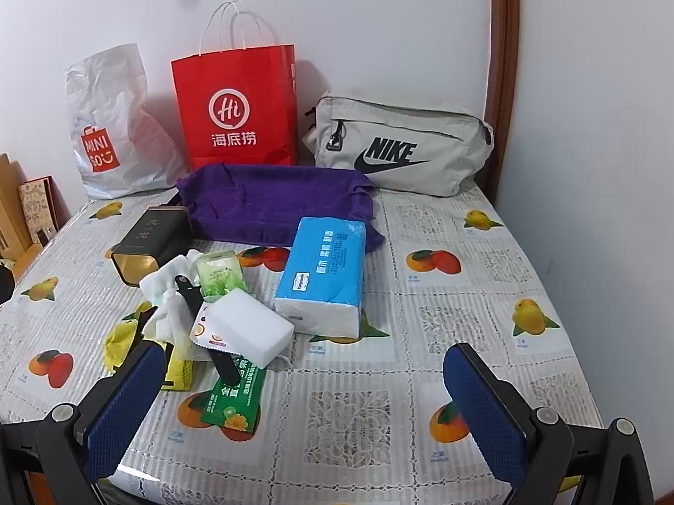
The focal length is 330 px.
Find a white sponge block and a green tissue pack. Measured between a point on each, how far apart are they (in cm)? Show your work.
White sponge block: pixel (248, 325), depth ≈ 31.1 cm
Green tissue pack: pixel (219, 272), depth ≈ 39.7 cm
Difference in the image plane ≈ 6.9 cm
Depth difference = 39.7 - 31.1 = 8.6 cm
Distance = sqrt(difference in the image plane^2 + depth difference^2) = sqrt(6.9^2 + 8.6^2) = 11.0 cm
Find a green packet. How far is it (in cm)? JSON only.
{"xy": [232, 401], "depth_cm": 28.9}
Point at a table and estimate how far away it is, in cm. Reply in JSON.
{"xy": [405, 420], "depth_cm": 26.8}
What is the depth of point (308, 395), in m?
0.30
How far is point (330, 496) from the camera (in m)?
0.22
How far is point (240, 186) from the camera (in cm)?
63.2
